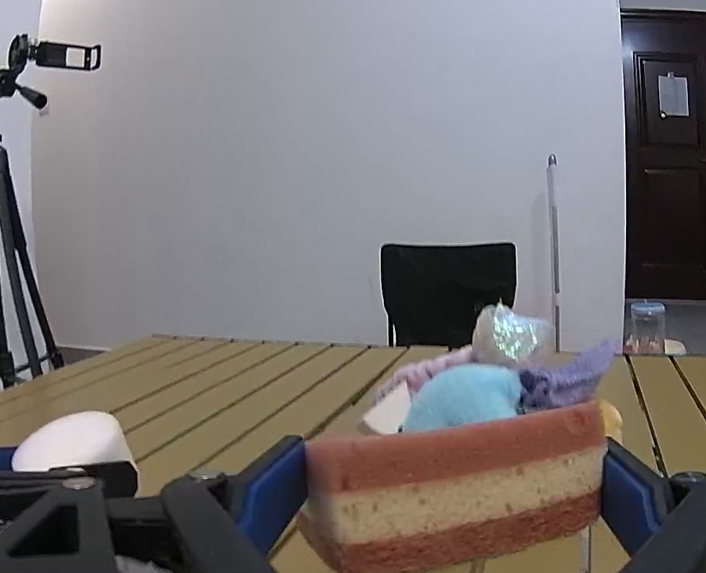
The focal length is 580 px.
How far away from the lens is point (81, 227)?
8.736 feet

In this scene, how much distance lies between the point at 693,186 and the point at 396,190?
2773 mm

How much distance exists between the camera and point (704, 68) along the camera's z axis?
3.46m

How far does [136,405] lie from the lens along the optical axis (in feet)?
2.04

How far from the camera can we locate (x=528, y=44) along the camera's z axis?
1.80 m

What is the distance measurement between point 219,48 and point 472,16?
1040 millimetres

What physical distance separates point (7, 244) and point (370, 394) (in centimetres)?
69.9

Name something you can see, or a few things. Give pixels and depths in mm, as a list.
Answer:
- brown-and-cream layered sponge [457, 501]: 114 mm
- black chair [449, 286]: 1507 mm
- dark door [692, 156]: 3582 mm

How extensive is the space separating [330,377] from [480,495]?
1.941 ft

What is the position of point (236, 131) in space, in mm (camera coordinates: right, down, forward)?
(-480, -614, 2251)

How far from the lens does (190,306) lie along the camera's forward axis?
7.980 feet

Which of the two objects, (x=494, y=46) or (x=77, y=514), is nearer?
(x=77, y=514)

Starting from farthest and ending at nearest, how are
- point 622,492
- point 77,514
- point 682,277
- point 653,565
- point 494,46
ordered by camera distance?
point 682,277 > point 494,46 > point 622,492 > point 77,514 > point 653,565

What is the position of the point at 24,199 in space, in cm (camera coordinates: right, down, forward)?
(-82.4, -21.9, 127.1)

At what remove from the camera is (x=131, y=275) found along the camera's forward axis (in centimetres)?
255.3

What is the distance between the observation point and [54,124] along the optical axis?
2.69 meters

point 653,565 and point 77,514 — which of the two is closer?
point 653,565

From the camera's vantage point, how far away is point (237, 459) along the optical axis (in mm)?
466
